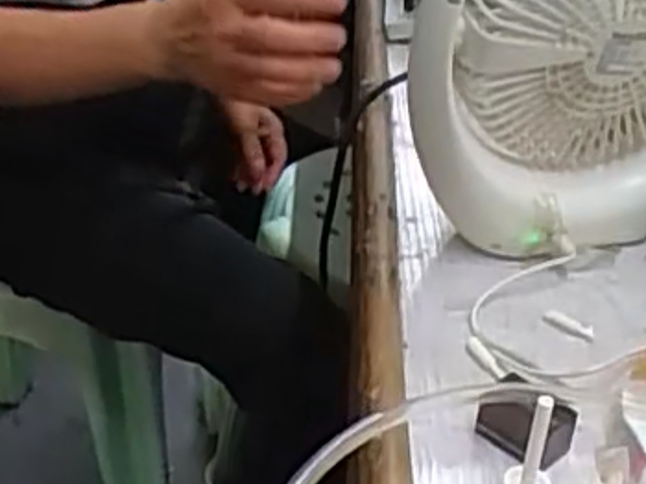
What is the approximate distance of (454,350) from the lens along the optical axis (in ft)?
1.775

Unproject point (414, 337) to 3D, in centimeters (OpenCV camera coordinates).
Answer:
(4.8, 5.0, 55.9)

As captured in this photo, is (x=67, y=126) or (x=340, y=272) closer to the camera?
(x=67, y=126)

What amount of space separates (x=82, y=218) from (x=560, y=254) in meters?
0.511

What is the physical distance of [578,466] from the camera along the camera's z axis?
0.472 meters

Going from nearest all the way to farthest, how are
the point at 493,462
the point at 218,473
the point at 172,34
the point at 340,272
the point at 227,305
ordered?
the point at 493,462 < the point at 172,34 < the point at 227,305 < the point at 340,272 < the point at 218,473

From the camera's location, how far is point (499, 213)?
587 millimetres

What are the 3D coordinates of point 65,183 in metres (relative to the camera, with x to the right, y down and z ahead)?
(-0.224, -0.051, 0.970)

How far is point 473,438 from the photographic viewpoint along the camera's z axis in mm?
482

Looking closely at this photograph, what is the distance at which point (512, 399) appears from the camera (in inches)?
18.26

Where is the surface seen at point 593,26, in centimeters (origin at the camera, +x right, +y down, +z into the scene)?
(13.7, -10.9, 53.1)

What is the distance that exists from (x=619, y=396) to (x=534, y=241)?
0.454 ft

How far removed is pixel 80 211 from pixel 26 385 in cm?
59.7

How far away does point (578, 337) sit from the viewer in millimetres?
549

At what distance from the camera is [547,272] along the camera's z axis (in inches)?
22.84

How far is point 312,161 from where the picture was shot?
1.259 meters

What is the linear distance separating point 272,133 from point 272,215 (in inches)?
3.48

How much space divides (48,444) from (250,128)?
23.82 inches

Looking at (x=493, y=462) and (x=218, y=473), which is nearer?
(x=493, y=462)

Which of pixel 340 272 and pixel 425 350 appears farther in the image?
pixel 340 272

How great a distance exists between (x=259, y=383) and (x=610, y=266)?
429 millimetres

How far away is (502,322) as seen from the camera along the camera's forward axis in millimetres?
559

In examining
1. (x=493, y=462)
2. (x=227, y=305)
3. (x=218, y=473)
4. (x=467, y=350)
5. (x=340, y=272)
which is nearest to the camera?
(x=493, y=462)
